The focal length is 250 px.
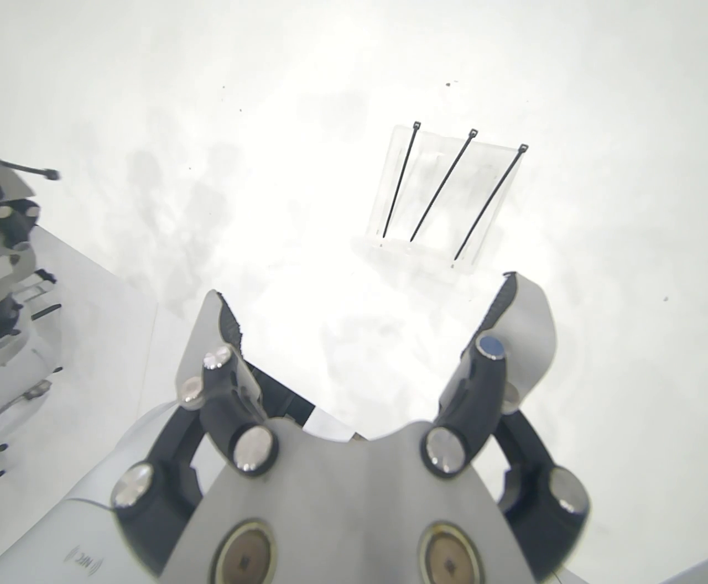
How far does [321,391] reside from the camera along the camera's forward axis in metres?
0.307

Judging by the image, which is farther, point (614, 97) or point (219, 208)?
point (219, 208)

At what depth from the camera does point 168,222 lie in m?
0.306

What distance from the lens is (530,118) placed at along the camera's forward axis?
0.190 m

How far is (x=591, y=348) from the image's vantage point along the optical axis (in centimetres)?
22.2

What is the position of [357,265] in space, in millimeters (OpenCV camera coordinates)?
(-11, -10, 256)

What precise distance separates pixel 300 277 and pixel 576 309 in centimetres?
26.8

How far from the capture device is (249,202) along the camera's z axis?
272 mm

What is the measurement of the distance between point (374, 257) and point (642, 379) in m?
0.262

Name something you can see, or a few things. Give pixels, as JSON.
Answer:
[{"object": "clear holder", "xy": [432, 160]}, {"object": "zip tie", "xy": [35, 171]}]

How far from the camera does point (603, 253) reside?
0.658ft

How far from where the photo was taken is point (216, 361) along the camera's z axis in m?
0.078

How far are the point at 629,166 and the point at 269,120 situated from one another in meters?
0.306

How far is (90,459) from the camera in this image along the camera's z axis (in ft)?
6.650

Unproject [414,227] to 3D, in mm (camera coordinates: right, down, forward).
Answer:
(44, -45, 233)

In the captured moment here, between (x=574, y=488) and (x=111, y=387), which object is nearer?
(x=574, y=488)

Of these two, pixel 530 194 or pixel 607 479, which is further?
pixel 607 479
